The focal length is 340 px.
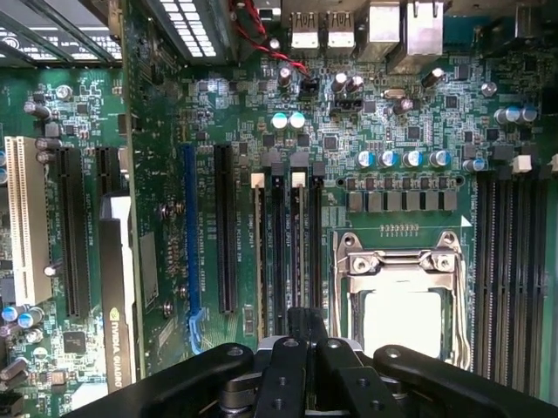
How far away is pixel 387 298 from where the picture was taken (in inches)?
7.36

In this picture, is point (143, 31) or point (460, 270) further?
point (460, 270)

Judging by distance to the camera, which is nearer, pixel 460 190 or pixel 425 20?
pixel 425 20

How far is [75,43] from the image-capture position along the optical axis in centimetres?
17.9

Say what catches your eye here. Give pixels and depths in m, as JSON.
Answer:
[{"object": "metal socket", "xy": [399, 293], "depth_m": 0.187}, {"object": "card", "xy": [119, 295], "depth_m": 0.120}]

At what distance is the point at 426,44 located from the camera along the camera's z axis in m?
0.15

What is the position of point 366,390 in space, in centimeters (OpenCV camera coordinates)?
(2.1, 4.3, 8.1)

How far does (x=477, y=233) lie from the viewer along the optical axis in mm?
191

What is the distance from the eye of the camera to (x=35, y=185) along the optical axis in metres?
0.17

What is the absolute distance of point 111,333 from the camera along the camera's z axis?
0.393 feet

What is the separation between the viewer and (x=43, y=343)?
18.9 cm

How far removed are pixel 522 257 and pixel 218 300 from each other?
6.82 inches

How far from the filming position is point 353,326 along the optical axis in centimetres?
18.9

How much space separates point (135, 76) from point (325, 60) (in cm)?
10.4

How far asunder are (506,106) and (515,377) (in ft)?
0.51

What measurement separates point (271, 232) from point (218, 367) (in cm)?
9.8

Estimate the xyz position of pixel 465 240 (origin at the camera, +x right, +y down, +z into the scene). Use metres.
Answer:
(0.105, 0.016, 0.192)

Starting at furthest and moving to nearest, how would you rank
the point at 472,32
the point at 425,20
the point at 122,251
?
1. the point at 472,32
2. the point at 425,20
3. the point at 122,251
